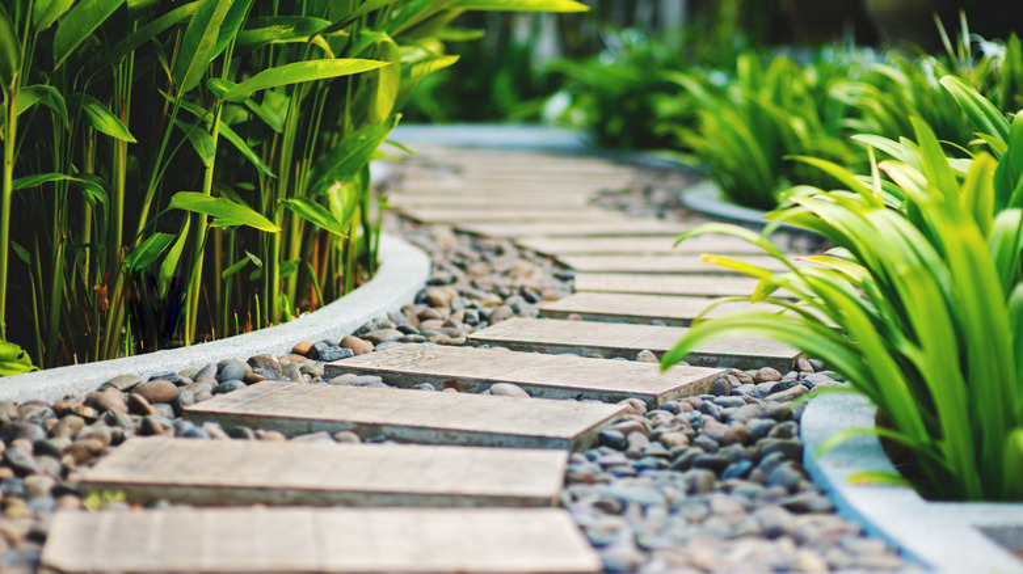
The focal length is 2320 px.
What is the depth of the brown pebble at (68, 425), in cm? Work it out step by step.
Edges: (53, 436), (78, 416)
True size ≈ 4.5 cm
Size in the image = √((78 - 53)² + (436 - 416)²) = 32 px
Distance = focal length × true size / size in the image = 2320 × 4.5 / 32 = 326.2 cm
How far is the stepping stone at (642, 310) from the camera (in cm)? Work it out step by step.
Edges: (562, 299), (773, 311)
True size ≈ 37.6 cm
Size in the image = √((773 - 562)² + (311 - 299)²) = 211 px
Distance = focal length × true size / size in the image = 2320 × 37.6 / 211 = 413.4 cm
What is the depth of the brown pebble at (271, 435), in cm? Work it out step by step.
Edges: (255, 435), (286, 437)
True size ≈ 4.4 cm
Size in the image = √((286 - 255)² + (437 - 435)²) = 31 px
Distance = focal length × true size / size in the image = 2320 × 4.4 / 31 = 329.3 cm
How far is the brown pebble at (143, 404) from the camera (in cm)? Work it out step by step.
Edges: (129, 393), (151, 416)
True size ≈ 4.6 cm
Size in the image = √((151 - 129)² + (416 - 393)²) = 32 px
Distance = focal length × true size / size in the image = 2320 × 4.6 / 32 = 333.5 cm
